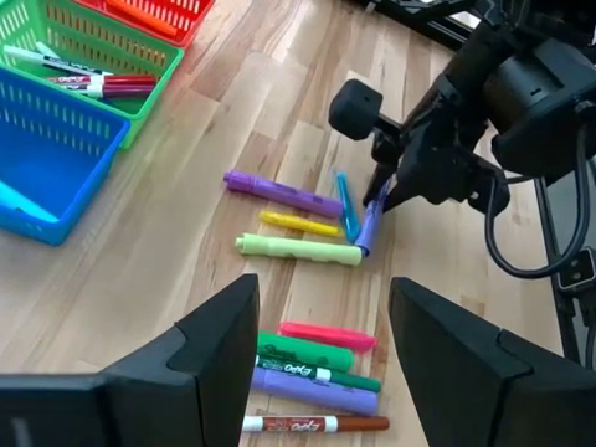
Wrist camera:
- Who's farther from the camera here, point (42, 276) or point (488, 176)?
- point (488, 176)
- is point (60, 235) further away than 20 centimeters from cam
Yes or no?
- yes
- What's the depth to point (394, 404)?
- 34.1 centimeters
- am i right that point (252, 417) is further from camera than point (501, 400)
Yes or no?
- yes
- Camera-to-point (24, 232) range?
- 29.4 centimeters
